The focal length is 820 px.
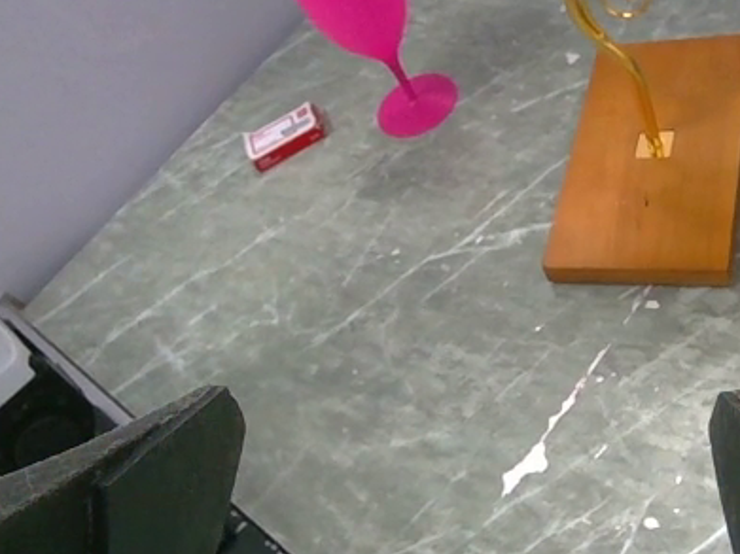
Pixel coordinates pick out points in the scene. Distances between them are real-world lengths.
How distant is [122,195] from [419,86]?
31.5 centimetres

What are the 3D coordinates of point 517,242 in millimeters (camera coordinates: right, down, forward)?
(106, -24, 578)

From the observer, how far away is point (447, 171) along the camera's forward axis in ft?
2.139

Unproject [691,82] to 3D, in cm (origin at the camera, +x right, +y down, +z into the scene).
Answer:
(23.0, -14.0, 56.4)

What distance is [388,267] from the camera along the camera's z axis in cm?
61.9

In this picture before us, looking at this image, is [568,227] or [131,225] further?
[131,225]

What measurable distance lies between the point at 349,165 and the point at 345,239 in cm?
8.1

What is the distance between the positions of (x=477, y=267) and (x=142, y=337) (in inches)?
11.35

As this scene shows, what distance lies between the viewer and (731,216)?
19.15 inches

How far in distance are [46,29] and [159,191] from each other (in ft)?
0.530

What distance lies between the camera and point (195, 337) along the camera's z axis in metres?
0.671

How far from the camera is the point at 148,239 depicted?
0.772 m

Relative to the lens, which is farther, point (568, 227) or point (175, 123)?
point (175, 123)

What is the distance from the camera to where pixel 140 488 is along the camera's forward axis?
0.115 metres

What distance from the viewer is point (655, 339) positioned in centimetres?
48.4

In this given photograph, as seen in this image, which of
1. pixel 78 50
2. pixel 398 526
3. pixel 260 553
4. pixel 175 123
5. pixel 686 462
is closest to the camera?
pixel 686 462

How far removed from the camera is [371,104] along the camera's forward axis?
74.6 centimetres

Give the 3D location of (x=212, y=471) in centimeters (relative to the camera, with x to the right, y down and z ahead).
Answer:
(-2.6, 3.3, 14.2)

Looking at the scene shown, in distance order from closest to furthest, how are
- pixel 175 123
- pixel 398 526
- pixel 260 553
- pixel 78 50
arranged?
pixel 398 526 → pixel 260 553 → pixel 78 50 → pixel 175 123

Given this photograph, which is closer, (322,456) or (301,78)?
(322,456)

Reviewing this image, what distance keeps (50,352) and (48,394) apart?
0.257m

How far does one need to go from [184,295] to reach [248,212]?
89 mm

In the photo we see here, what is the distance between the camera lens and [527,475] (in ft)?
1.550
